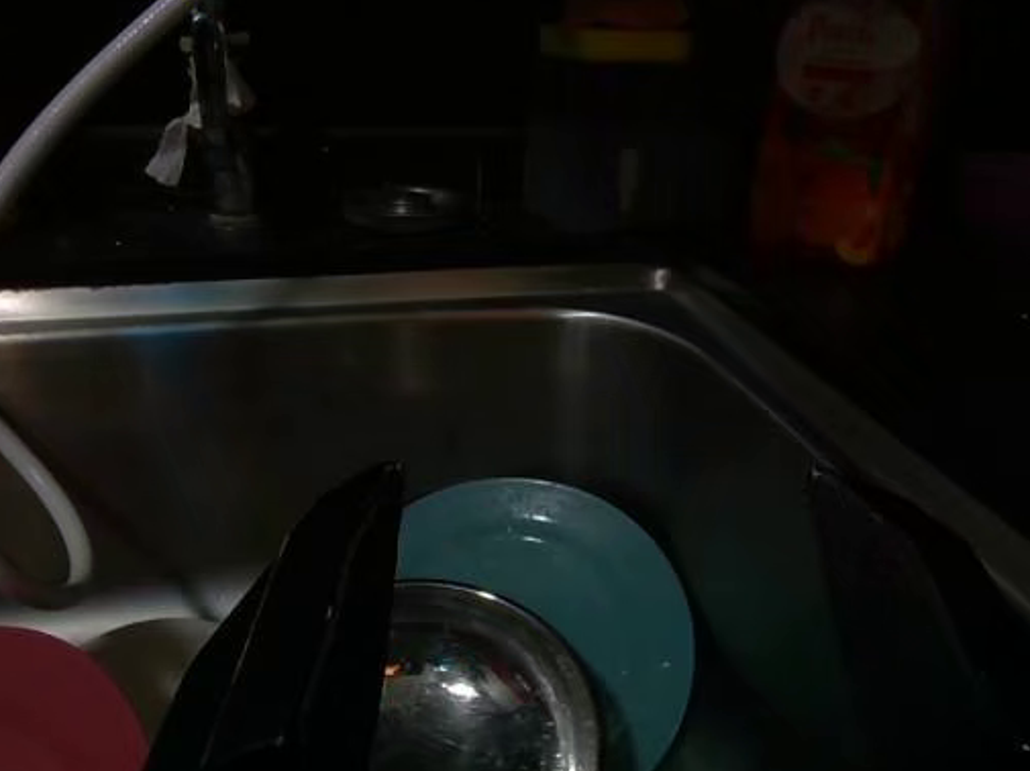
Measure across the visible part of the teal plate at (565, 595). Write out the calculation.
Physical size ≈ 18.8 cm
Edge pixels: (450, 485), (685, 709)
Size in pixels = √((685 - 450)² + (709 - 485)²) = 325 px
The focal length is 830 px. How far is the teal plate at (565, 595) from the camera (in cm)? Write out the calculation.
Distance from the camera = focal length · physical size / size in pixels = 830 · 18.8 / 325 = 48.0 cm
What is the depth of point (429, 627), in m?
0.409
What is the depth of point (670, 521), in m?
0.486
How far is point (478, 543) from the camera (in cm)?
50.9
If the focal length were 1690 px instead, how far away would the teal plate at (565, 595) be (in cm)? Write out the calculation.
Distance from the camera = focal length · physical size / size in pixels = 1690 · 18.8 / 325 = 97.8 cm
